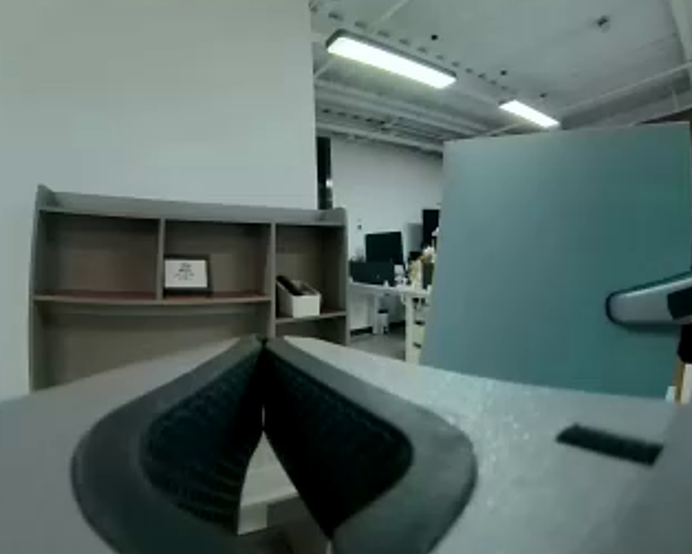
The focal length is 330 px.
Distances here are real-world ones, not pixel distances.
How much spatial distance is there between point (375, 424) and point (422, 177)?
214.23 inches

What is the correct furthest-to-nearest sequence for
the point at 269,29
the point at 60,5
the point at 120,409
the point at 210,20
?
the point at 269,29
the point at 210,20
the point at 60,5
the point at 120,409

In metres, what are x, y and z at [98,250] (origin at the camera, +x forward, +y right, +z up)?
(0.724, -0.643, 0.037)

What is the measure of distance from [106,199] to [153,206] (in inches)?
5.08

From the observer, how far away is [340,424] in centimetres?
8.8

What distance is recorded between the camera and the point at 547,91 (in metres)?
3.463

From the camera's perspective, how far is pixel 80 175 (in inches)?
26.60

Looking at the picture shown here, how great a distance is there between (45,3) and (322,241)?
48.26 inches

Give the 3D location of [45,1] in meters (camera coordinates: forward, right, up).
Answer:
(0.493, -0.880, 0.795)

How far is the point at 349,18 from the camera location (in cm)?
199.0

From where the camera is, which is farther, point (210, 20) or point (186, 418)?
point (210, 20)

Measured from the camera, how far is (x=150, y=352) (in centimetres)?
83.9

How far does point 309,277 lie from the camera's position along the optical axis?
44.15 inches

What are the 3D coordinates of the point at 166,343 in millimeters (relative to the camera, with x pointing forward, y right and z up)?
(863, -486, -209)

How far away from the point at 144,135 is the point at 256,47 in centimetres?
53.6

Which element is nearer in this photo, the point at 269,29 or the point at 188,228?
the point at 188,228

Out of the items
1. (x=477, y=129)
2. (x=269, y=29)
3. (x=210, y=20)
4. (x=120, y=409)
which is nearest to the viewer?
(x=120, y=409)

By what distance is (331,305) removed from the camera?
1119 mm

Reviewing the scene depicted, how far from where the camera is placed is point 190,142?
85.5cm

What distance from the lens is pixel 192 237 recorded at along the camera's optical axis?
0.881 meters

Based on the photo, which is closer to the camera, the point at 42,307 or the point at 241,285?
the point at 42,307

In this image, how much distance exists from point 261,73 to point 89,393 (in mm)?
1178

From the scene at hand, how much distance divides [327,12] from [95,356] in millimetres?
2438
